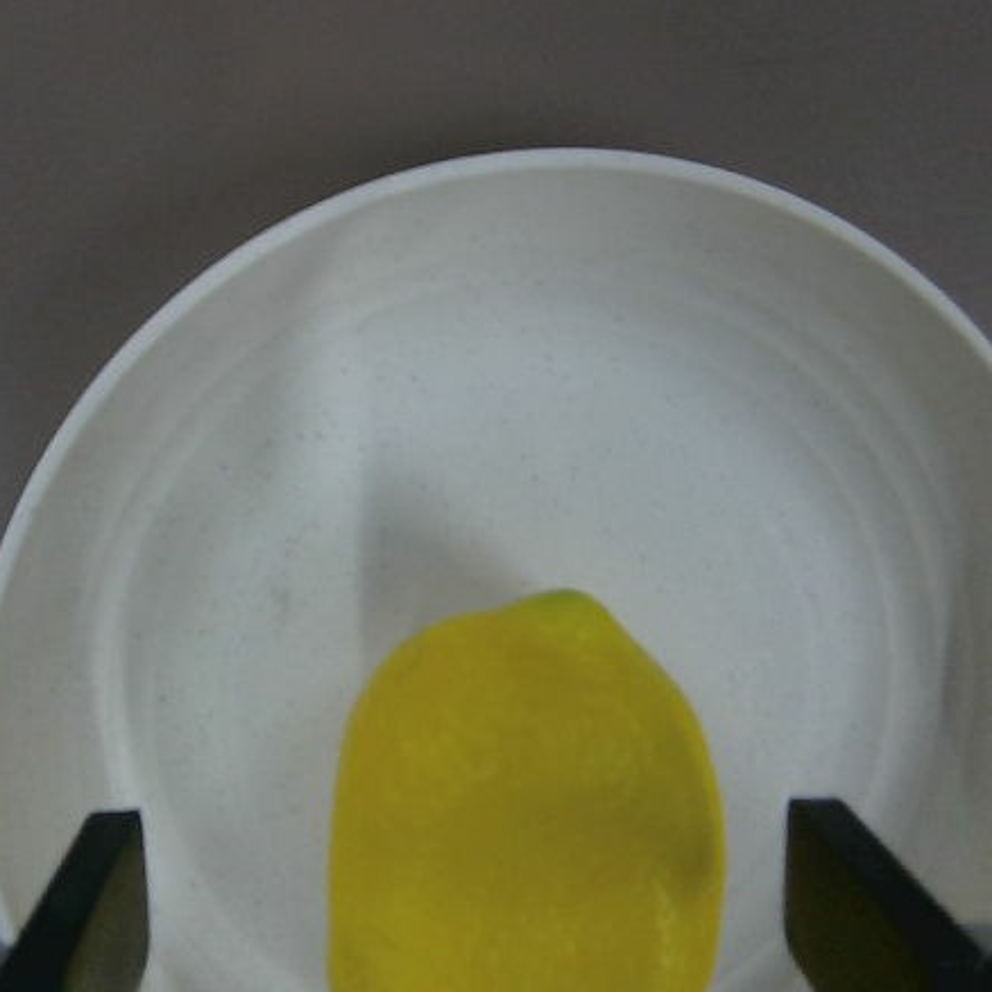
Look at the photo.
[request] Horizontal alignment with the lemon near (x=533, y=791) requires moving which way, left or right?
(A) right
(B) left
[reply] (A)
